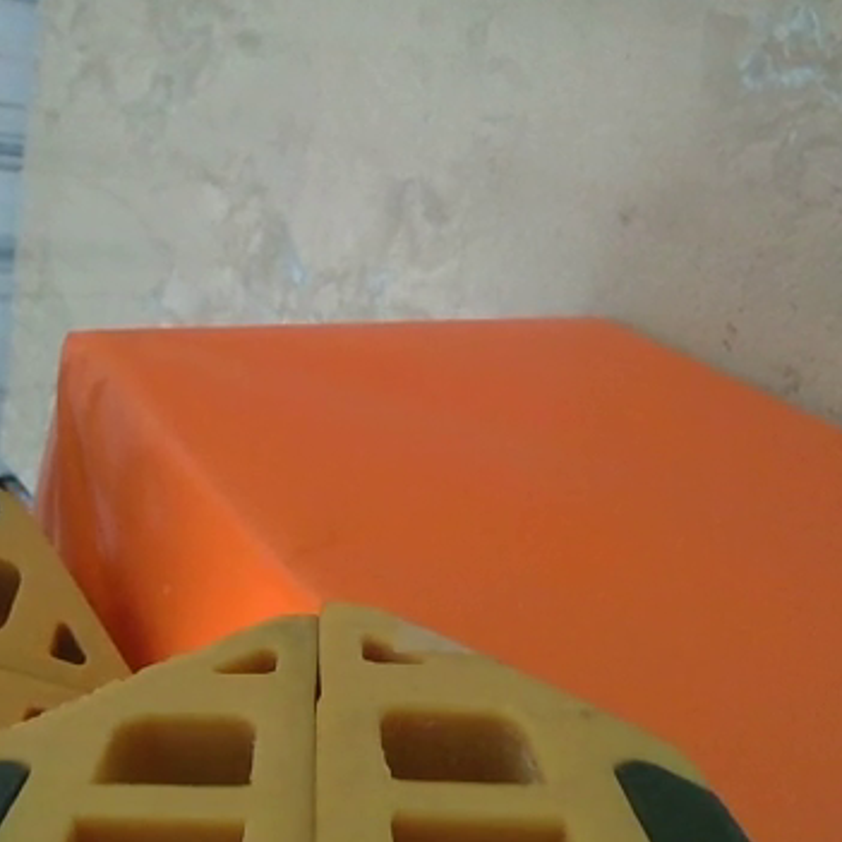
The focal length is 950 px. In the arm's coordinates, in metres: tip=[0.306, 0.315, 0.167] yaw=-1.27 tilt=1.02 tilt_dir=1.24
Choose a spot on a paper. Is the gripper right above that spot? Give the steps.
Paper: pixel (639, 485)
Where the gripper would land: (602, 592)
Error right in the picture ≈ -0.019 m, after correcting for the viewing angle (in raw pixels, the point is right of the landing spot)
Error up in the picture ≈ 0.009 m
Picture right, in the arm's axes = (cos(yaw), sin(yaw)) = (cos(-1.27), sin(-1.27)) = (0.296, -0.955)
Picture up, in the arm's axes = (-sin(yaw), cos(yaw)) = (0.955, 0.296)
Move = error right × picture right + error up × picture up = -0.019 × (0.296, -0.955) + 0.009 × (0.955, 0.296) = (0.003, 0.021) m
Goal = tip + move = (0.306, 0.315) + (0.003, 0.021) = (0.309, 0.336) m
Distance to move = √(0.003² + 0.021²) = 0.021 m
Lined up (within 0.02 m)? 0.021 ≥ 0.02, so no
